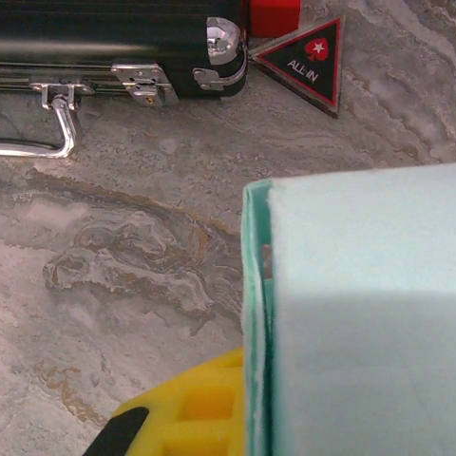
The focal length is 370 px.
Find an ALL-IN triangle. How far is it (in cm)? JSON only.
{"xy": [300, 59], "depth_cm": 23.0}
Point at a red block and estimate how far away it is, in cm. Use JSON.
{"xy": [275, 18], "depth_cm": 22.2}
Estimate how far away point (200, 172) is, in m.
0.23
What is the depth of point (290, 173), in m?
0.23
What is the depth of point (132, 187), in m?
0.23
